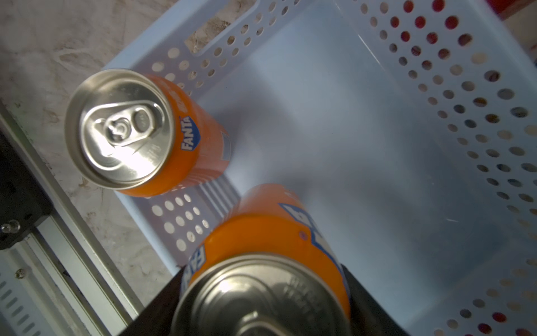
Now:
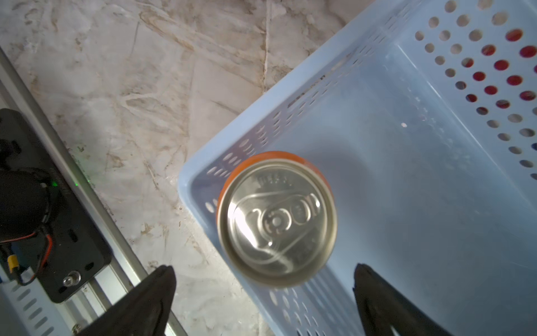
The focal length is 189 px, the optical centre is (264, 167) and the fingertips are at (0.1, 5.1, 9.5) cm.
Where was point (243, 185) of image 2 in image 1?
[93, 96]
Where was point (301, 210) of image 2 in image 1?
[144, 119]
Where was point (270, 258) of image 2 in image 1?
[118, 164]
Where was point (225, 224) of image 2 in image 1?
[76, 133]
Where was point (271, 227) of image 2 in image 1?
[115, 135]
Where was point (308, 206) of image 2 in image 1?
[150, 115]
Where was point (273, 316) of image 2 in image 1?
[152, 231]
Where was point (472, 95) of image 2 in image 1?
[393, 45]
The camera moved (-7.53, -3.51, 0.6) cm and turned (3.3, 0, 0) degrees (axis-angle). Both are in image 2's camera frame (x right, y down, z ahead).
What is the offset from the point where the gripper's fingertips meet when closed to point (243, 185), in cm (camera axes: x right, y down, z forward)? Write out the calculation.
Match in image 1: (93, 96)
Lens distortion: small
Without the rotation = (93, 96) rotated by (-3.3, 0, 0) degrees = (96, 108)
Parallax in x = 96 − 243 = -147 px
Pixels from centre = 96 − 264 = -168 px
Depth = (focal length × move right − pixels from centre × move ahead) / parallax = (189 × (-7.53) − (-168) × 0.6) / (-147) = (-1423.17 − (-100.8)) / (-147) = -1322.37 / (-147) = 9.0 cm
Right of the camera = (x − centre x) × depth / focal length = (243 − 264) × 9.0 / 189 = -1.0 cm
Down from the camera = (y − centre y) × depth / focal length = (185 − 167) × 9.0 / 189 = 0.9 cm
Offset = (right, down, depth) − fingertips = (-1.0, 0.9, 9.0) − (0.1, 5.1, 9.5) = (-1.1, -4.2, -0.5) cm
Between the fingers? no
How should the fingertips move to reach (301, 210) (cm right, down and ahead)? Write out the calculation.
Match in image 1: (144, 119)
Lens distortion: small
Without the rotation = (144, 119) rotated by (-3.3, 0, 0) degrees = (146, 130)
Parallax in x = 146 − 301 = -155 px
Pixels from centre = 146 − 264 = -118 px
Depth = (focal length × move right − pixels from centre × move ahead) / parallax = (189 × (-7.53) − (-118) × 0.6) / (-155) = (-1423.17 − (-70.8)) / (-155) = -1352.37 / (-155) = 8.7 cm
Right of the camera = (x − centre x) × depth / focal length = (301 − 264) × 8.7 / 189 = 1.7 cm
Down from the camera = (y − centre y) × depth / focal length = (210 − 167) × 8.7 / 189 = 2.0 cm
Offset = (right, down, depth) − fingertips = (1.7, 2.0, 8.7) − (0.1, 5.1, 9.5) = (1.6, -3.1, -0.8) cm
Between the fingers? no
